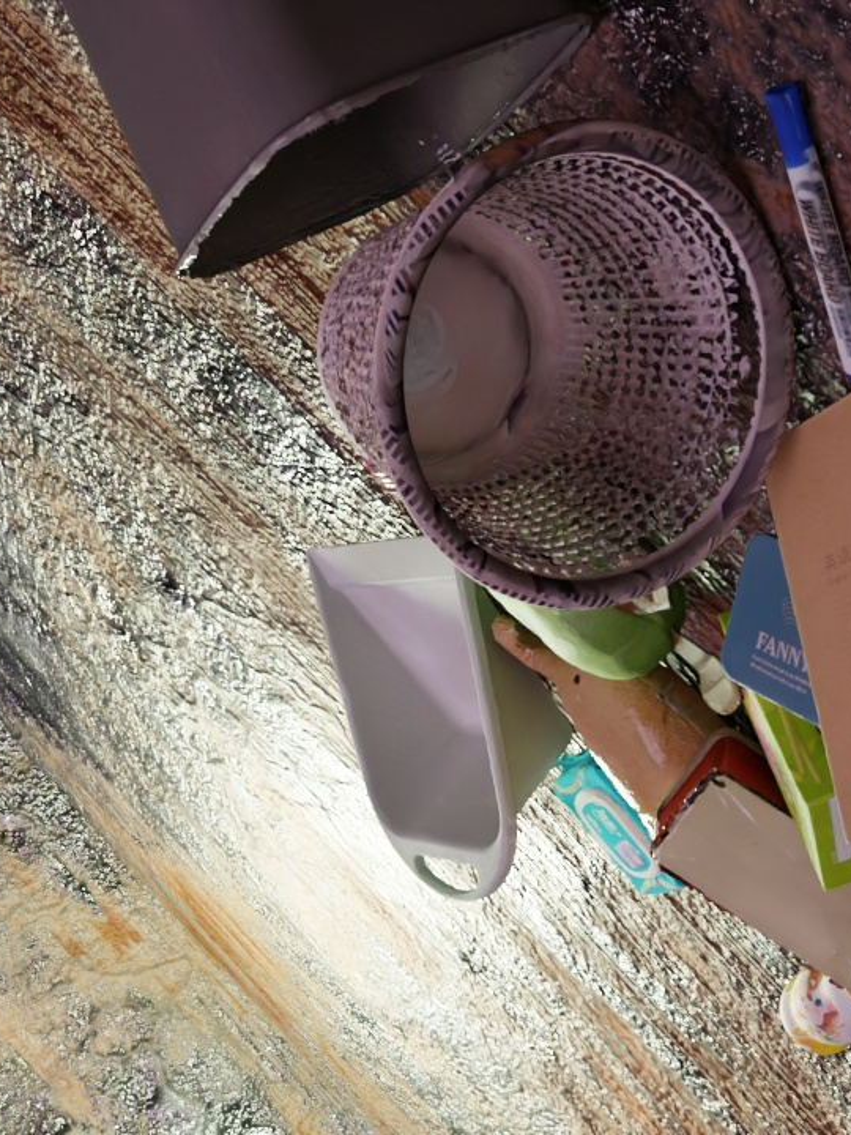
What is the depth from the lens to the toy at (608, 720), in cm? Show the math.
Edges: (491, 625), (661, 840)
Actual span parallel to the image plane ≈ 18.9 cm
Span in pixels = √((661 − 491)² + (840 − 625)²) = 274 px
Focal length ≈ 1450 px
Distance = focal length × actual span ÷ span in pixels = 1450 × 18.9 ÷ 274 = 100.0 cm
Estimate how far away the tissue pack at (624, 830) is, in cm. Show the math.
Edges: (561, 755), (671, 893)
Actual span parallel to the image plane ≈ 13.5 cm
Span in pixels = √((671 − 561)² + (893 − 755)²) = 176 px
Distance = focal length × actual span ÷ span in pixels = 1450 × 13.5 ÷ 176 = 111.2 cm
